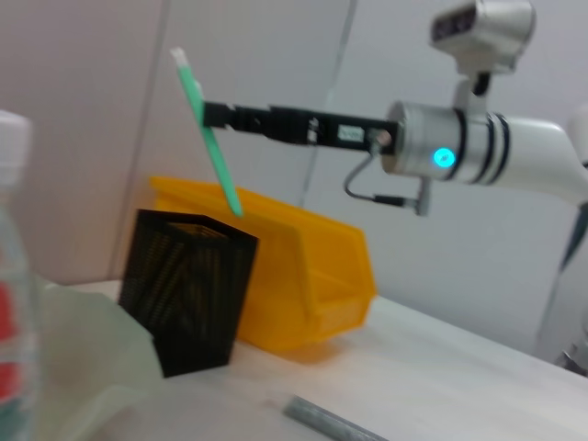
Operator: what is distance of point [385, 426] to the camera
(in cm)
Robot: 43.5 cm
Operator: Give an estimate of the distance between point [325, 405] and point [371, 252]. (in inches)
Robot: 19.2 in
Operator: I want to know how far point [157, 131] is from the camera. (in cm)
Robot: 60.2 cm
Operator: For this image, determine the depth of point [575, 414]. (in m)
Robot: 0.578 m
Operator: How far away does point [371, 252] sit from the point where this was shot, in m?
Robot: 0.908 m
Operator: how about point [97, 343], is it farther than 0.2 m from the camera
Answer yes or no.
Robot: yes
